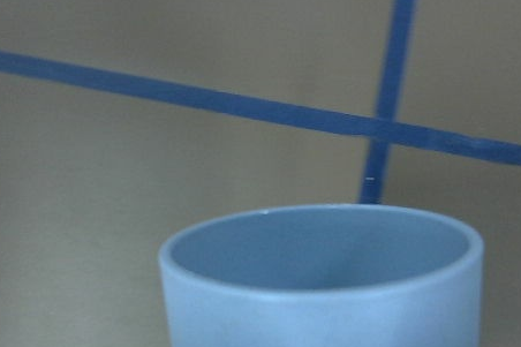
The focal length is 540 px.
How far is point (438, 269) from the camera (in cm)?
18.2
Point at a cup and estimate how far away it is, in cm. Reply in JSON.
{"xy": [325, 319], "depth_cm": 10.9}
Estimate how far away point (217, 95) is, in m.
0.250
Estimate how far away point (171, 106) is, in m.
0.251
